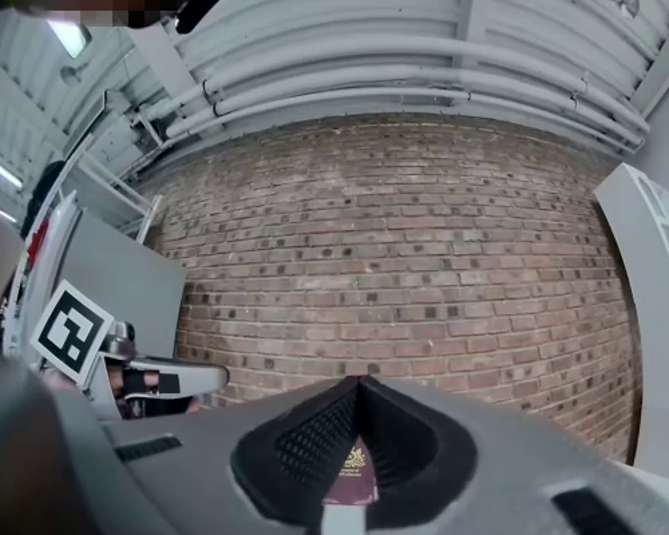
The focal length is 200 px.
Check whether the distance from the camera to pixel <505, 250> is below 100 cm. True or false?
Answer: True
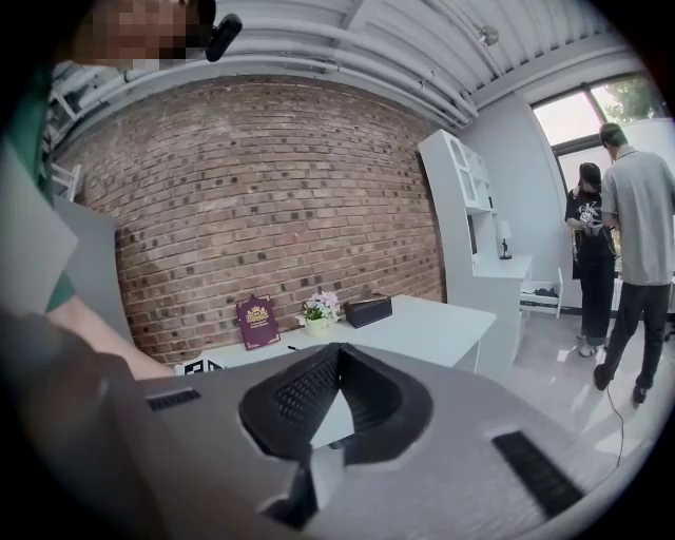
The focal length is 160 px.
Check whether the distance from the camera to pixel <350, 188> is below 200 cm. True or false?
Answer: True
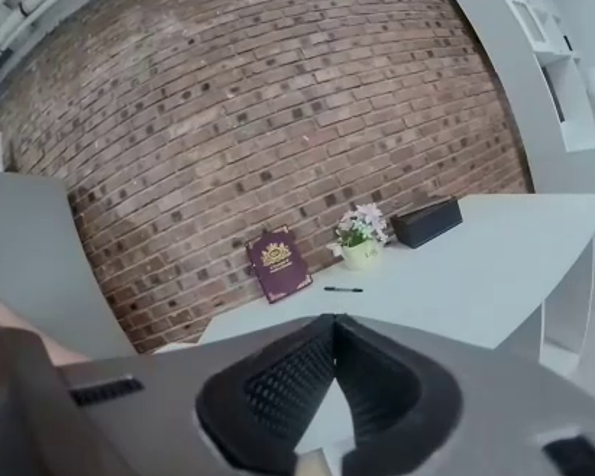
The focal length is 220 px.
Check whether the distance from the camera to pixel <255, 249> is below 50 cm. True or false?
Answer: False
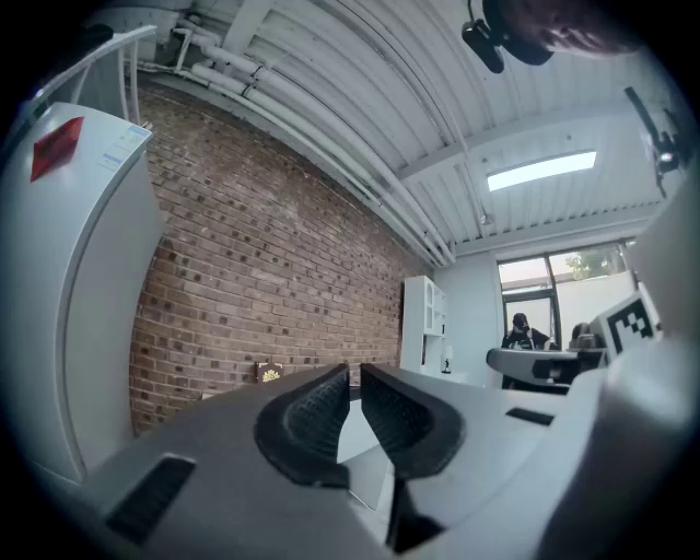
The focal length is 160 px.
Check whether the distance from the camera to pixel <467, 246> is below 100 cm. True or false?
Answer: False
